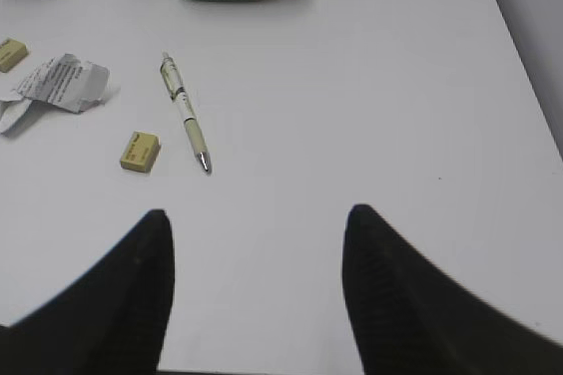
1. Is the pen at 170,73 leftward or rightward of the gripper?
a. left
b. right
a
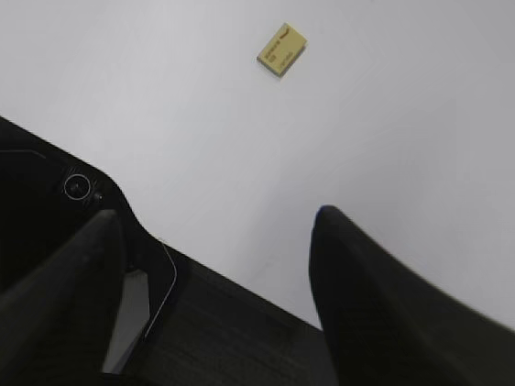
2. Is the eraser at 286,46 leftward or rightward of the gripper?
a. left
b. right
b
